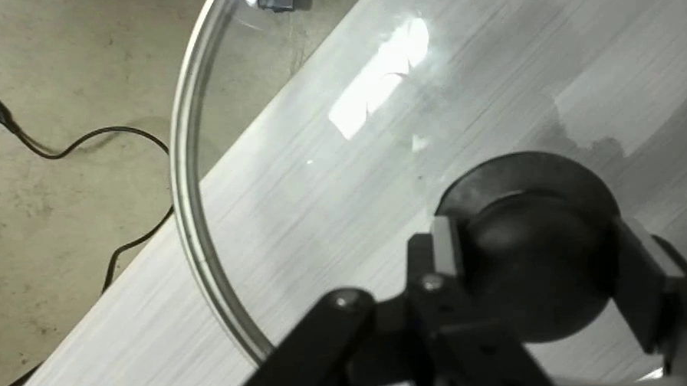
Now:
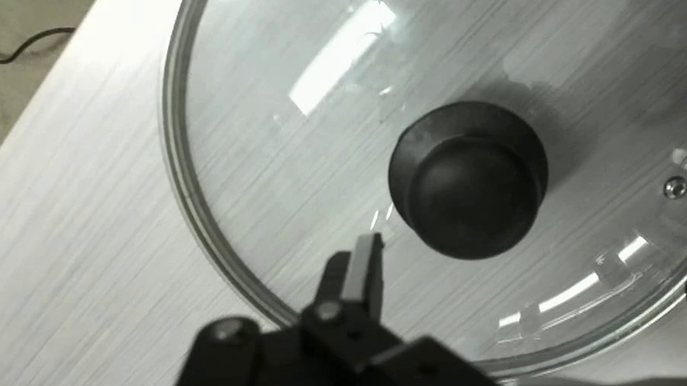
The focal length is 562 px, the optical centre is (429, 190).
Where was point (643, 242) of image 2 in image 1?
out of view
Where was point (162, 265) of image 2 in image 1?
hidden
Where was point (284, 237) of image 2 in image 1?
hidden
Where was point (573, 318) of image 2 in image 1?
hidden
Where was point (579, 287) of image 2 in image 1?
hidden
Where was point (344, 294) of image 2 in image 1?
on the gripper
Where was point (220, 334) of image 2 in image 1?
on the gripper
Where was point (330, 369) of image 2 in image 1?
on the gripper
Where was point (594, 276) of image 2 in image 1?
out of view
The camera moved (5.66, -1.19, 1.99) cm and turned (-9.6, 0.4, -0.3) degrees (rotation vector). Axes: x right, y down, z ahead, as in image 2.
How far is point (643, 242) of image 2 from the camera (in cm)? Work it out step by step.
In image 1: out of view, so can't triangulate
Depth by eye ≈ 25.9 cm
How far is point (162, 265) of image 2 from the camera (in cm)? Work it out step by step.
In image 1: hidden, so can't triangulate
Depth by eye ≈ 26.8 cm
